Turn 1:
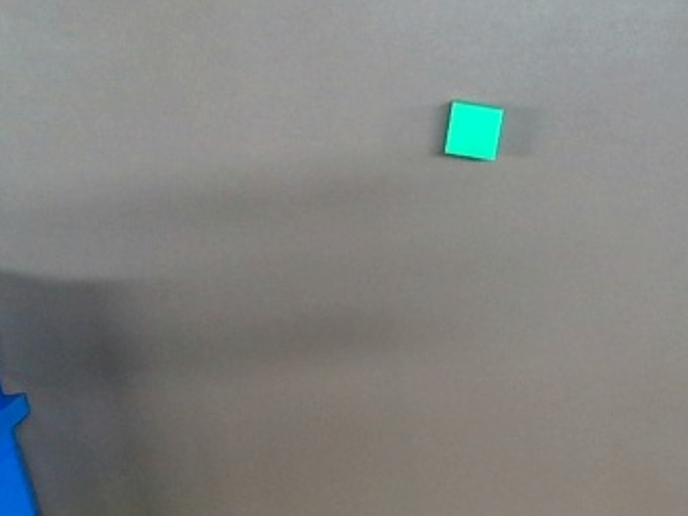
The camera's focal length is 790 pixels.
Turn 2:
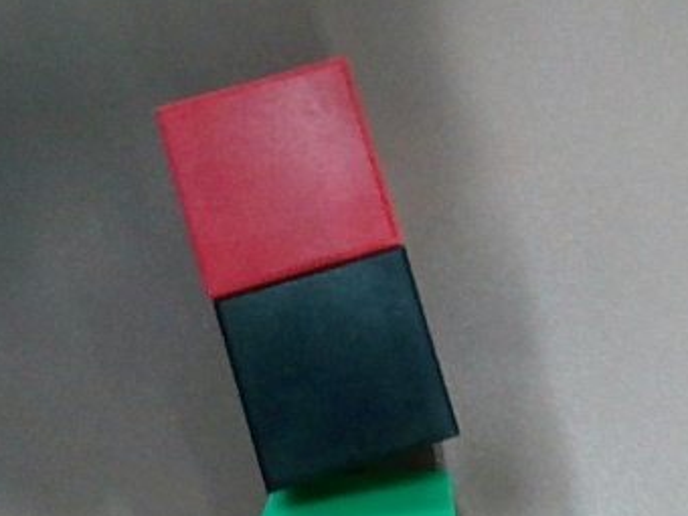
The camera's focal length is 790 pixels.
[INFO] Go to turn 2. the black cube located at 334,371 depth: 12.7 cm
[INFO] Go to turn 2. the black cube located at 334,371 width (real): 3.2 cm
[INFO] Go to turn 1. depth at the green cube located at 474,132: 53.8 cm
